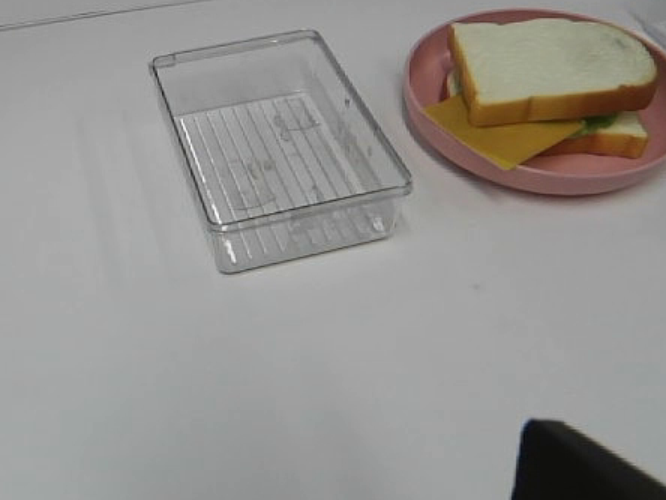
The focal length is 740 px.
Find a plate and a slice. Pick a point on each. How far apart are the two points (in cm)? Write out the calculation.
Plate: pixel (567, 174), depth ≈ 49.5 cm
Slice: pixel (540, 69), depth ≈ 53.0 cm
Offset in the image plane ≈ 8.0 cm
Depth offset = 53.0 − 49.5 = 3.5 cm
Total distance = √(offset in the image plane² + depth offset²) = √(8.0² + 3.5²) = 8.7 cm
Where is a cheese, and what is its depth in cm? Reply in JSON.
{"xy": [507, 144], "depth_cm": 51.6}
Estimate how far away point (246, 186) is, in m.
0.53
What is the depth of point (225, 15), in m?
0.68
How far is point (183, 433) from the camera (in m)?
0.40
